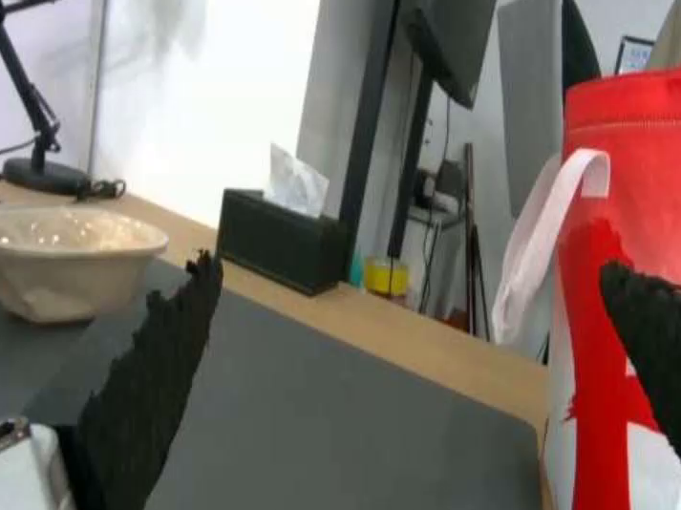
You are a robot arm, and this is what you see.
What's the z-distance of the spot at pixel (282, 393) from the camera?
49.5 cm
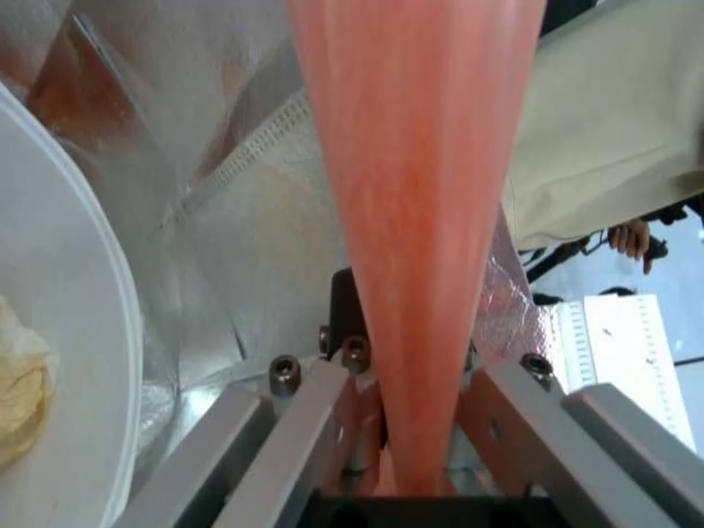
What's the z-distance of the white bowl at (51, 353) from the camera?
22.0 cm
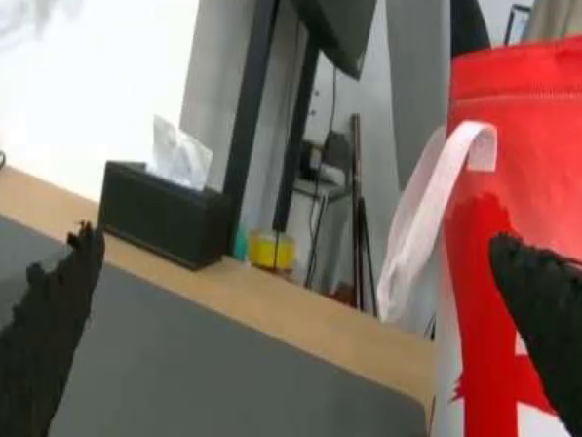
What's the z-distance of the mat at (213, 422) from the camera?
43.5 cm
